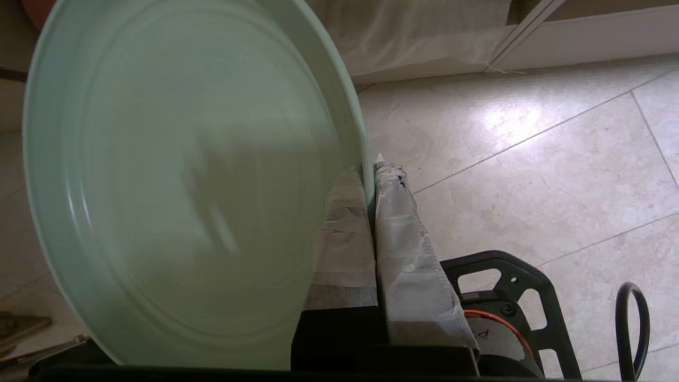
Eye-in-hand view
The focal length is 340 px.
Query: Which one is closer up, the surface at (258, 58) or the floor tiles @ (530, 159)? Reply in plain English.
Result: In the depth comparison of the surface at (258, 58) and the floor tiles @ (530, 159), the closer one is the surface at (258, 58).
Query: Which of the surface at (525, 170) and the surface at (19, 328) is the camera farther from? Reply in plain English.
Result: Between the surface at (525, 170) and the surface at (19, 328), the object deeper in the scene is the surface at (19, 328).
Query: Depth estimate for the surface at (253, 210), please. I need it in m. Roughly is fine. Reply in plain English.
Result: The depth at the surface at (253, 210) is 0.17 m.
Query: How far from the camera would you say the surface at (550, 178) is (m)? Roughly is fine. Reply in plain English.
Result: In camera coordinates, the surface at (550, 178) has a depth of 0.90 m.
Query: is the camera less than 0.6 m away from the surface at (496, 176)
Result: No.
